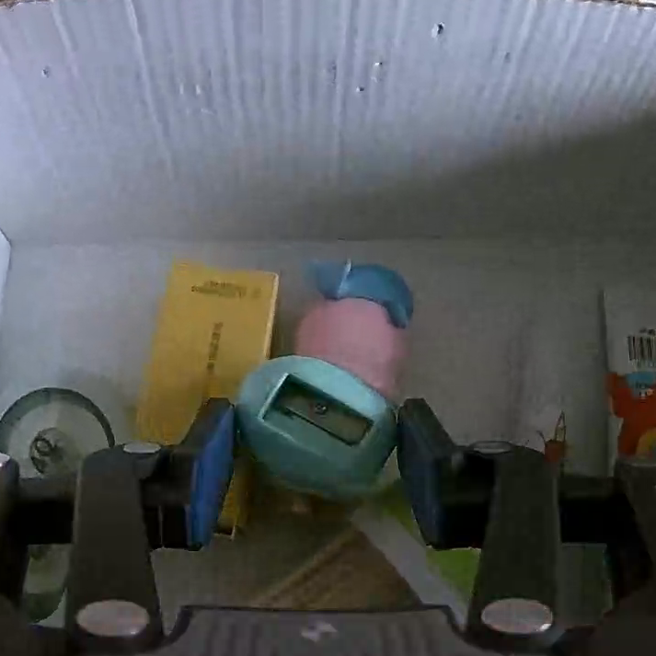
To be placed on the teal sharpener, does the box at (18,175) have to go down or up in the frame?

Down

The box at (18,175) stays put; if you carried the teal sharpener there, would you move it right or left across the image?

Left

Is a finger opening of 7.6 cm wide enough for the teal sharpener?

Yep

